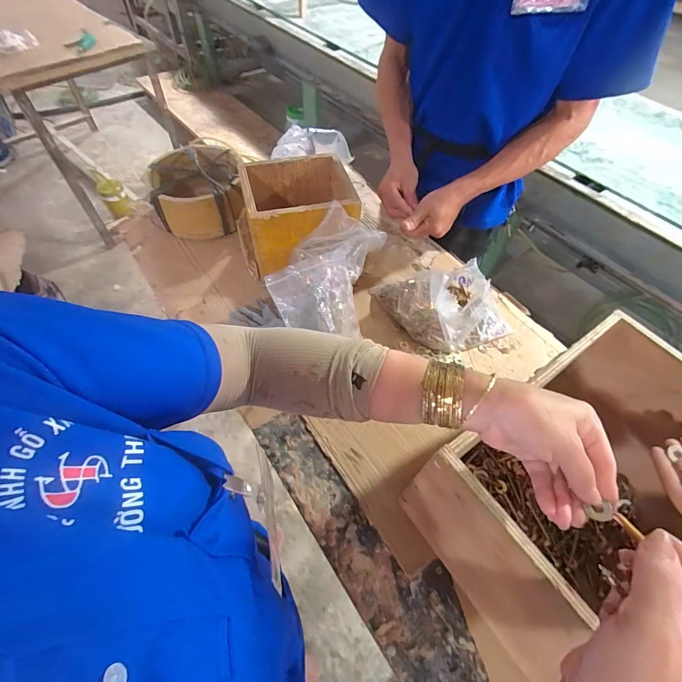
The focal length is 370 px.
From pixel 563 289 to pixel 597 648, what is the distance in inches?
77.58

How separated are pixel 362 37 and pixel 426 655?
8.532 feet

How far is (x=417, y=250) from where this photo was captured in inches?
34.93

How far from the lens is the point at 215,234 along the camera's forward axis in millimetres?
865

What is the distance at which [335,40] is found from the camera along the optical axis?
2091 mm

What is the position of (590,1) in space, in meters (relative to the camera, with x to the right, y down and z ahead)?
(0.369, -0.501, 0.547)

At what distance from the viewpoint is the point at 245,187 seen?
68.7 cm

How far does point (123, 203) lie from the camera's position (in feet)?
6.847

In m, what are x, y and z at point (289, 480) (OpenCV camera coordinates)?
(-0.079, 0.217, 0.577)

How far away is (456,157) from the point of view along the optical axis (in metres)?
0.798

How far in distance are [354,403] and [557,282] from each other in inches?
75.96

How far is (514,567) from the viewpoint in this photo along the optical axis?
13.54 inches

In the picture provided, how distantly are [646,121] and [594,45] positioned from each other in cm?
158.1

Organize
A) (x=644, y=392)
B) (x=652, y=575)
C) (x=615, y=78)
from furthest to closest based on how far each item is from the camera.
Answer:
(x=615, y=78) → (x=644, y=392) → (x=652, y=575)

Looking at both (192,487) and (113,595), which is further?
(192,487)

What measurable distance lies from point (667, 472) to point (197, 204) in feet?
2.884

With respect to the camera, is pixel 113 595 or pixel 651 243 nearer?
pixel 113 595

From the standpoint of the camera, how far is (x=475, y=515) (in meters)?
0.364

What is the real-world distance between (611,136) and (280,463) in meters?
1.977

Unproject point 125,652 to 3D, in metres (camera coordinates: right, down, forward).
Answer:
(-0.099, 0.143, 0.171)

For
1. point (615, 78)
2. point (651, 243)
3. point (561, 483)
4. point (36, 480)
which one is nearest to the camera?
point (36, 480)

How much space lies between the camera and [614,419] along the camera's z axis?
54.7cm

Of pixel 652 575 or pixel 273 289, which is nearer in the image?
pixel 652 575
